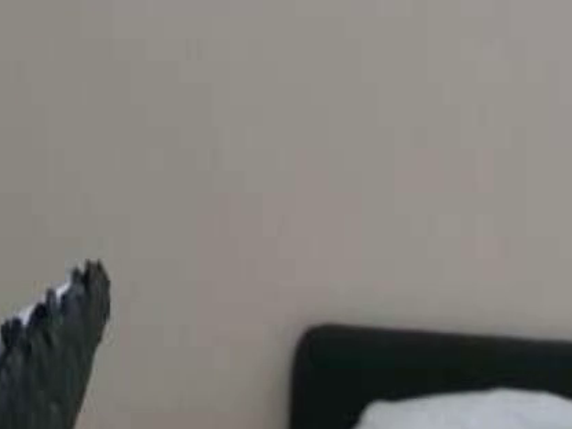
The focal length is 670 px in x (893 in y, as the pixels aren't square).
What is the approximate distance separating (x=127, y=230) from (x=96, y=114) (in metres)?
0.261

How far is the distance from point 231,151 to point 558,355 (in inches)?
46.07

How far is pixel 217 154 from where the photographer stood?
80.41 inches

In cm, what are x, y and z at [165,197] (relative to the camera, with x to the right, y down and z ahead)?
(-34.6, -3.3, 200.1)

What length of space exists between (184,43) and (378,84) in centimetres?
60.6

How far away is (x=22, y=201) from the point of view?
75.97 inches

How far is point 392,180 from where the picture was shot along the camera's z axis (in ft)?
7.014

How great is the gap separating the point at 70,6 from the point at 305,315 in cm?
95.0

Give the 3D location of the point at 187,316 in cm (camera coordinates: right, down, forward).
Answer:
(-28.3, 22.9, 197.9)

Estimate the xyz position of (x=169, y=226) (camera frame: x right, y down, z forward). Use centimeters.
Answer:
(-33.4, 3.0, 199.6)

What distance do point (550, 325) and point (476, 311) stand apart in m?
0.278

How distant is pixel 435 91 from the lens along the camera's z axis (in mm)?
2189

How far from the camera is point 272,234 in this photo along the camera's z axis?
2.051m

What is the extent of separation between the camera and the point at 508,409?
5.632 ft

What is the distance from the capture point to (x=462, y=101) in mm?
2206

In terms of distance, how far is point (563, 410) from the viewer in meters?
1.722

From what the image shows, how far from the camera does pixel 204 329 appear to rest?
1.984 m

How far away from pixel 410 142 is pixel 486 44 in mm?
372
